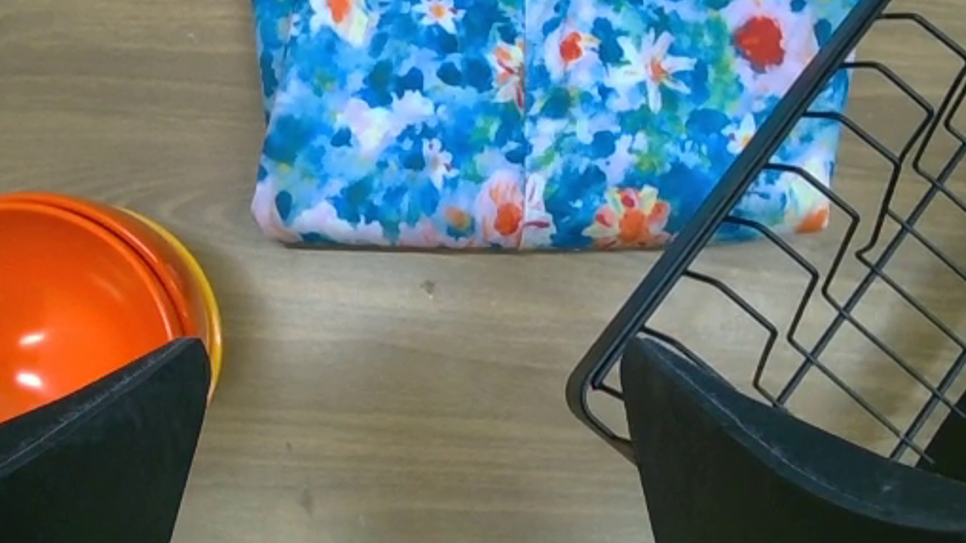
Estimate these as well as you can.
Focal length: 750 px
Looking down the gripper's axis, the fingertips are behind the red-orange bowl at (10,304) by 0.07 m.
Looking down the gripper's axis, the fingertips are behind the blue floral cloth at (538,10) by 0.22 m.
To center on the red-orange bowl at (10,304), the arm must translate left.
